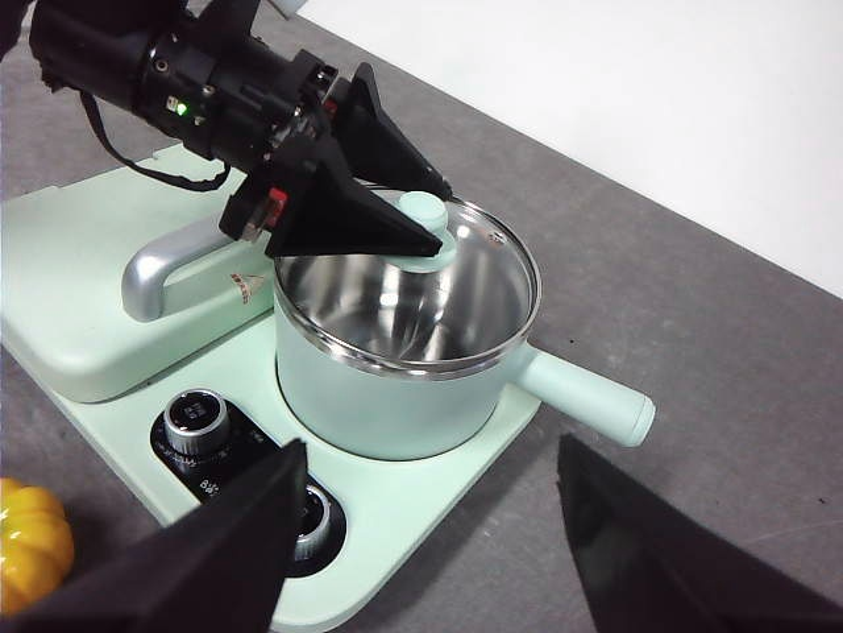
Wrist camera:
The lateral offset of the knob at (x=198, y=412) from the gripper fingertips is 13.2 centimeters to the left.
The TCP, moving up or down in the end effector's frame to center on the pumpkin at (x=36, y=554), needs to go 14.7 centimeters down.
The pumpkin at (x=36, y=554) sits 27.8 centimeters from the gripper's fingertips.
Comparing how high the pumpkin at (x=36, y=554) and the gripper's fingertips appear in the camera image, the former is lower.
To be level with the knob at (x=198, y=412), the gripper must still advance 18.9 centimeters.
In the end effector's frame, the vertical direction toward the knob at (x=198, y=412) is down.
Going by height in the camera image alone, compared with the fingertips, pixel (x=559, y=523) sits lower.
